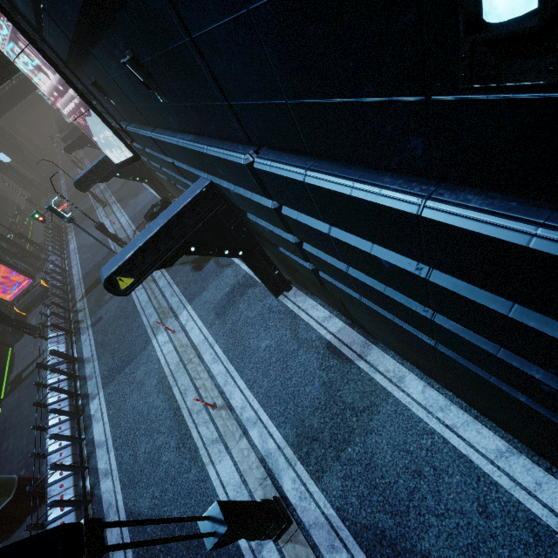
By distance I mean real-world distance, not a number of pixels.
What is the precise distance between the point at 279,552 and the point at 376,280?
6.55 m

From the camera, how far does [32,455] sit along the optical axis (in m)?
9.70

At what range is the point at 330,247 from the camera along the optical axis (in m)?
4.36

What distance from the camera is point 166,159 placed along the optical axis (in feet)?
31.7

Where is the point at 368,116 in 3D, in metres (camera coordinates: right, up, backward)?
(0.70, 1.28, -2.19)

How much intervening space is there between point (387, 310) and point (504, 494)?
4.21 m

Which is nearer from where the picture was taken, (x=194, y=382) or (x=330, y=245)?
(x=330, y=245)

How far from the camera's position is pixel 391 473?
238 inches

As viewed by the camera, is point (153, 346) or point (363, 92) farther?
point (153, 346)

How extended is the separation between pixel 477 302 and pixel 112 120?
17631 mm

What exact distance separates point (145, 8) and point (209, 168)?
287 centimetres

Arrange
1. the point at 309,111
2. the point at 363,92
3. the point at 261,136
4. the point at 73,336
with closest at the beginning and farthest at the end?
the point at 363,92
the point at 309,111
the point at 261,136
the point at 73,336

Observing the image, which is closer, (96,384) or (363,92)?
(363,92)

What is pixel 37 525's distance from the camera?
8.20 metres

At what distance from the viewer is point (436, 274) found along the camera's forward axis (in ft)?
9.41

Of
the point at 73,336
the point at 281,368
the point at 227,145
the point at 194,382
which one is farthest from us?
the point at 73,336

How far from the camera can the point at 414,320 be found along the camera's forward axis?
4.07m

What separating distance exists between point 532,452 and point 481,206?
6.06 m

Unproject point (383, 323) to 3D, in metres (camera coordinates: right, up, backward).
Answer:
(1.99, -0.84, -5.33)

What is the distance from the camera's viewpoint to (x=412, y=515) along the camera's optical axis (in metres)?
5.53

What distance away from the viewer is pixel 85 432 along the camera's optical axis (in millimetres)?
10930

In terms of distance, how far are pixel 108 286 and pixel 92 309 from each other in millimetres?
12175

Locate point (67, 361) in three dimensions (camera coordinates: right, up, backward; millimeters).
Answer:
(-10426, -4063, -13758)
